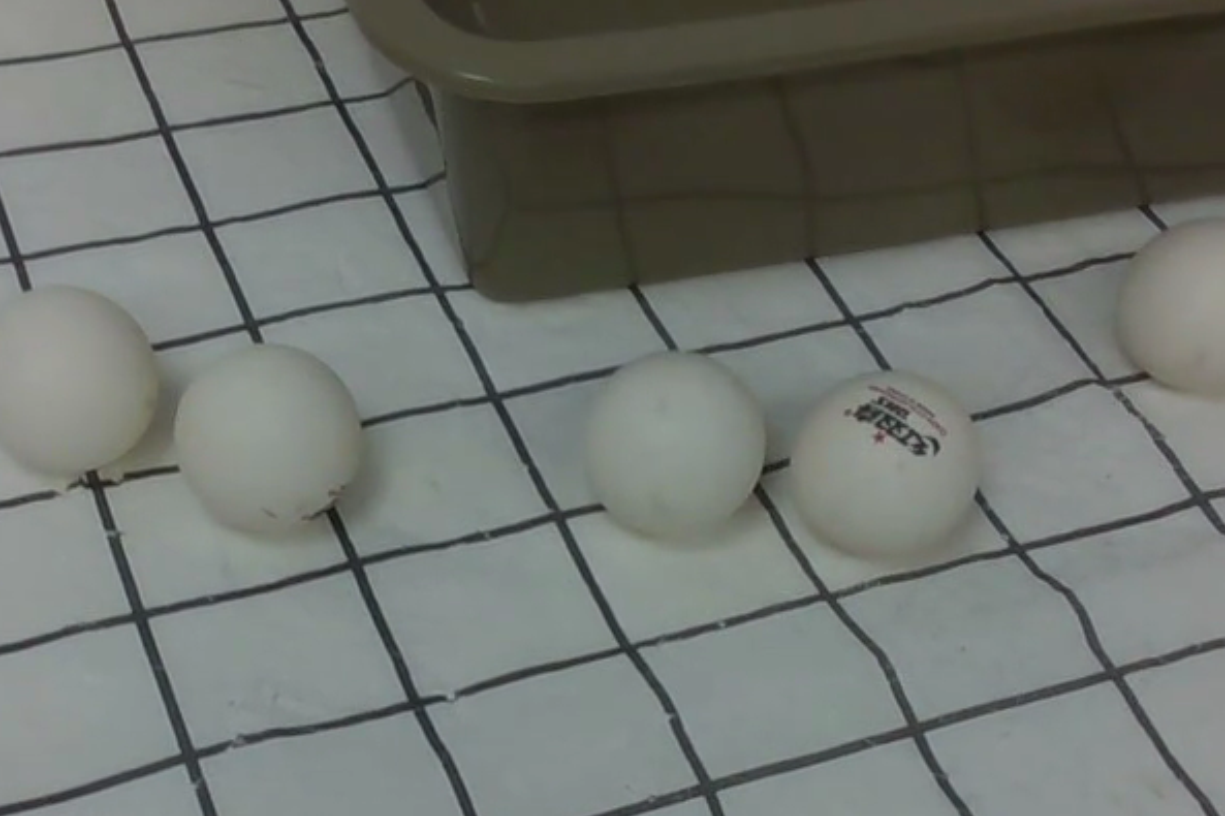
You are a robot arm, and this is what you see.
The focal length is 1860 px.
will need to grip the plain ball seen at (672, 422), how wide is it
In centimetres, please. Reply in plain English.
The plain ball seen at (672, 422) is approximately 4.0 cm in width.
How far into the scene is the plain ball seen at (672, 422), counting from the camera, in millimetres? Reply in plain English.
The camera is separated from the plain ball seen at (672, 422) by 400 mm.
